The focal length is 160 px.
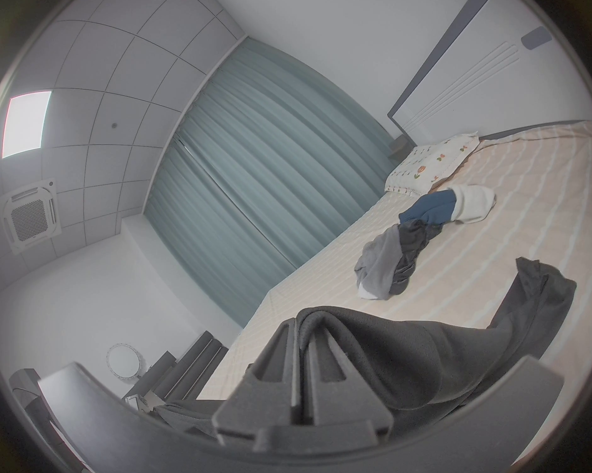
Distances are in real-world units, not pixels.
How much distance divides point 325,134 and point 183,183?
197.8cm

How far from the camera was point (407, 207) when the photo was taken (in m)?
0.70

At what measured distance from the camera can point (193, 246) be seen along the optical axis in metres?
2.24

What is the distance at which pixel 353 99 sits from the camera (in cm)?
124.8

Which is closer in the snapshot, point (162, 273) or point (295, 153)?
point (295, 153)

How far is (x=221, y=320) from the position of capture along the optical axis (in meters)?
2.39

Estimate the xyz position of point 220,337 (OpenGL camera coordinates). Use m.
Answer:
(-1.194, -1.602, -2.198)

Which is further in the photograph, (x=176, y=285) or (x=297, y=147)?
(x=176, y=285)

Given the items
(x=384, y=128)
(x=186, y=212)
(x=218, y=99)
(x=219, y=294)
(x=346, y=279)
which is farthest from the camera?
(x=219, y=294)

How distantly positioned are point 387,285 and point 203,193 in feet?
7.32

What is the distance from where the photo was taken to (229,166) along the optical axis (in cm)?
174.4

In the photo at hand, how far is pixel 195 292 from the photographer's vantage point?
2.36 metres

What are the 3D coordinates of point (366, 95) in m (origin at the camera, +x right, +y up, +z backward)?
(0.594, 1.181, -1.034)

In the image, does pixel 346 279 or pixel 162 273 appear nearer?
pixel 346 279

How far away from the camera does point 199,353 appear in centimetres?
182.9

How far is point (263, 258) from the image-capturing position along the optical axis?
1.99 meters

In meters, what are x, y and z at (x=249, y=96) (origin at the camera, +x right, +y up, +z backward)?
(-0.526, 1.574, -1.448)

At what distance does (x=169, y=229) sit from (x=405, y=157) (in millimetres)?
3289

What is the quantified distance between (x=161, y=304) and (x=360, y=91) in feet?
12.30

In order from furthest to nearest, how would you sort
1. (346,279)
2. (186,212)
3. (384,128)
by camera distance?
1. (186,212)
2. (384,128)
3. (346,279)

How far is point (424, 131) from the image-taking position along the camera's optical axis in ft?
2.57

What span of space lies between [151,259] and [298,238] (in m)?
2.42

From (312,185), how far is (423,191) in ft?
3.72
